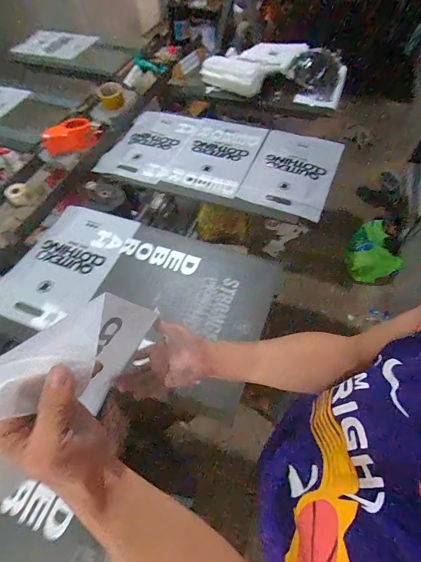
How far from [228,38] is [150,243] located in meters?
1.99

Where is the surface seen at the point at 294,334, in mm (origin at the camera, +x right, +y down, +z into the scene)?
(138, 88, 489)

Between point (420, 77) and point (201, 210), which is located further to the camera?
point (201, 210)

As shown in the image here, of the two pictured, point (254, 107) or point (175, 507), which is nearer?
point (175, 507)

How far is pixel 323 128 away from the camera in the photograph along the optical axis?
1.25m

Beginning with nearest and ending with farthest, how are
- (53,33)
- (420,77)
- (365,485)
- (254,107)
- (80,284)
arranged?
(365,485) → (420,77) → (80,284) → (254,107) → (53,33)

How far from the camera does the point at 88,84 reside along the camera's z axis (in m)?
1.40

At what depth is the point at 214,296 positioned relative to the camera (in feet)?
2.37

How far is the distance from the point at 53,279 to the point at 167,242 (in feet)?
0.98

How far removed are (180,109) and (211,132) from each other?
435mm

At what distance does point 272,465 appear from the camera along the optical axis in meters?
0.43

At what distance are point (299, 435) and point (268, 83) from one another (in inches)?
46.40

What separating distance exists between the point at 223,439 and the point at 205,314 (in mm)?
295

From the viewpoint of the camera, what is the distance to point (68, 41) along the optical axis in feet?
4.58

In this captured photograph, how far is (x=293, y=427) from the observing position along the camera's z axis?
0.45 meters

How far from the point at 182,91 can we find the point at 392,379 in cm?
138.1

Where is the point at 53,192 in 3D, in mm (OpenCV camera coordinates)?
(-485, -275, 936)

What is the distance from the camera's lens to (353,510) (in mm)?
237

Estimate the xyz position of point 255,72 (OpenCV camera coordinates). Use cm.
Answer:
(17.1, -79.3, 115.7)

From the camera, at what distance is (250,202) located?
34.46 inches

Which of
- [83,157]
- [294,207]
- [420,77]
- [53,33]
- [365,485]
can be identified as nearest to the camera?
[365,485]

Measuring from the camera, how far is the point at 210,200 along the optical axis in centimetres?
90.0

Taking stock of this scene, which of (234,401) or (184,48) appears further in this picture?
(184,48)
